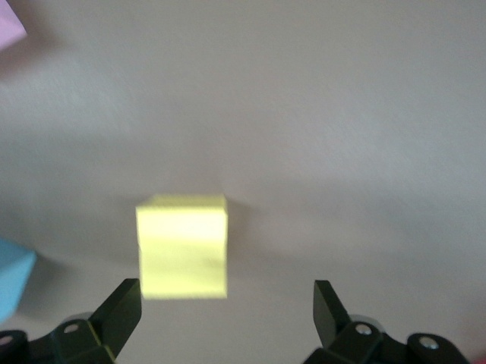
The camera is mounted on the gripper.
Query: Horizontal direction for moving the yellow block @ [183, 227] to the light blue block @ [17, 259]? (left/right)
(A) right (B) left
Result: B
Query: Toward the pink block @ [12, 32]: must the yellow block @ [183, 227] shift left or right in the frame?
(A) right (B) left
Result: B
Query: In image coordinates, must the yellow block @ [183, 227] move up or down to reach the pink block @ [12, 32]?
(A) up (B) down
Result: A
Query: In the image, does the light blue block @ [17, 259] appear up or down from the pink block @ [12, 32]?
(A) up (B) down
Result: B
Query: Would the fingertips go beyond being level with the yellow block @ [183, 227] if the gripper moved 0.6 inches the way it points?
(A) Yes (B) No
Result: B
